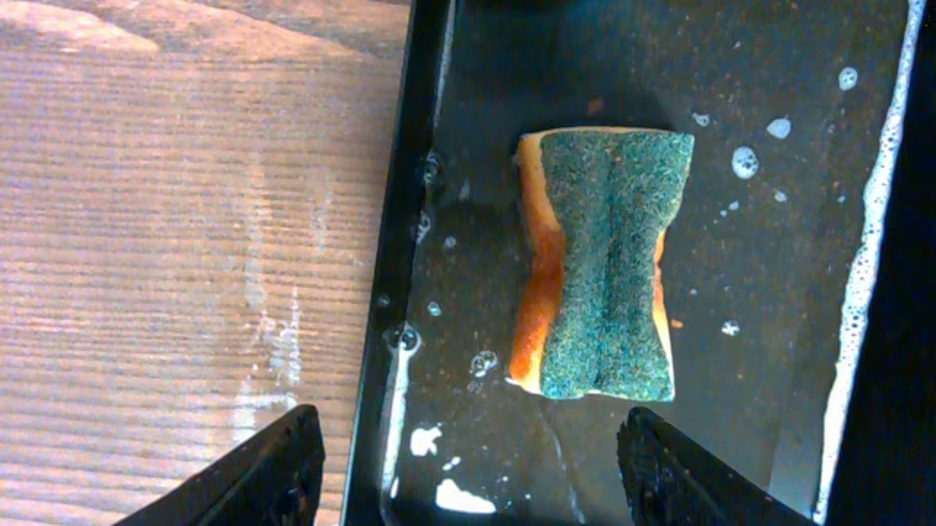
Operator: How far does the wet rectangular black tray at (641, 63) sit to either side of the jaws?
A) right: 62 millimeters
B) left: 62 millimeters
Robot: A
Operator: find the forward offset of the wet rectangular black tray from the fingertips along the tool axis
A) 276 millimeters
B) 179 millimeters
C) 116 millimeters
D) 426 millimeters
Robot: C
